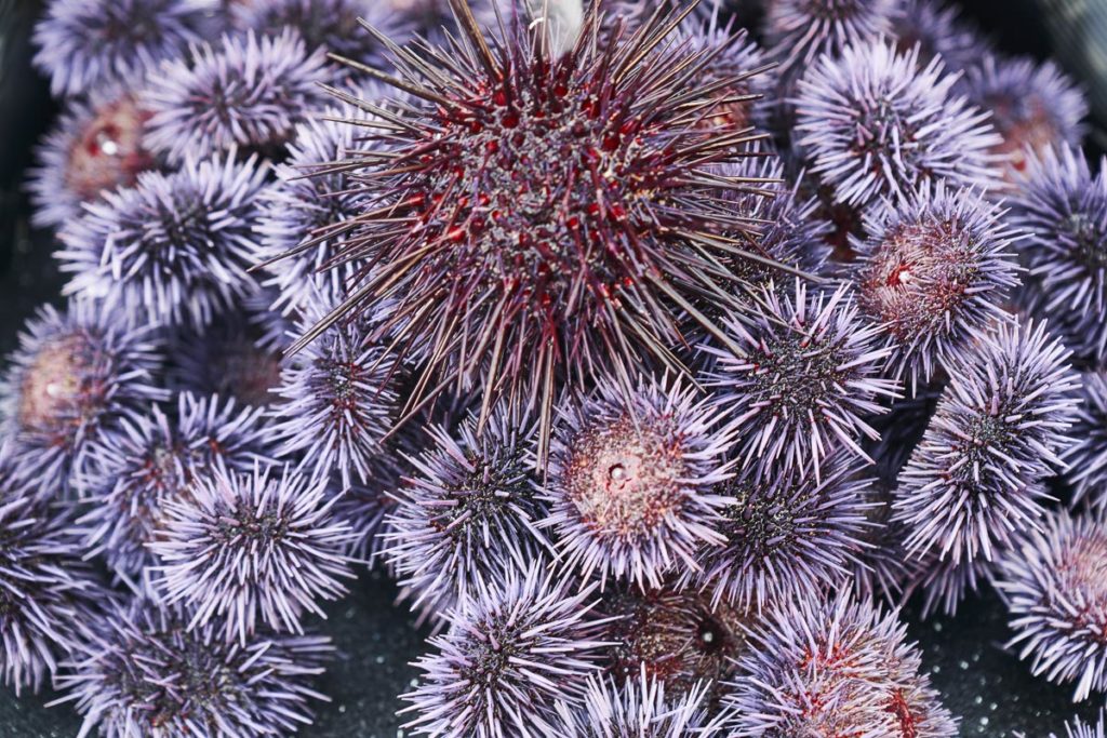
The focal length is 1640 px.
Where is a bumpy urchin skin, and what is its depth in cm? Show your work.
Pixel: (546, 215)
Edges: (296, 344), (725, 82)
Apparent size = √((725 - 296)² + (344 - 82)²) = 503 px
Real size ≈ 15.6 cm
Distance = focal length · real size / apparent size = 1640 · 15.6 / 503 = 50.9 cm
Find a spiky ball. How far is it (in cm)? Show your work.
Pixel: (988, 445)
Edges: (935, 551), (1044, 327)
Apparent size = √((1044 - 935)² + (551 - 327)²) = 249 px
Real size ≈ 8.0 cm
Distance = focal length · real size / apparent size = 1640 · 8.0 / 249 = 52.7 cm
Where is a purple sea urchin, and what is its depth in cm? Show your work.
Pixel: (636, 480)
Edges: (600, 575), (676, 383)
Apparent size = √((676 - 600)² + (575 - 383)²) = 206 px
Real size ≈ 6.4 cm
Distance = focal length · real size / apparent size = 1640 · 6.4 / 206 = 51.0 cm
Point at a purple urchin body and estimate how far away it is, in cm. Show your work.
Pixel: (171, 242)
Edges: (64, 289), (255, 206)
Apparent size = √((255 - 64)² + (289 - 206)²) = 208 px
Real size ≈ 7.5 cm
Distance = focal length · real size / apparent size = 1640 · 7.5 / 208 = 59.1 cm
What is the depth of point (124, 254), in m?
0.578
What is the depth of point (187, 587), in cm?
55.0
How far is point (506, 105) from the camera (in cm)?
50.8
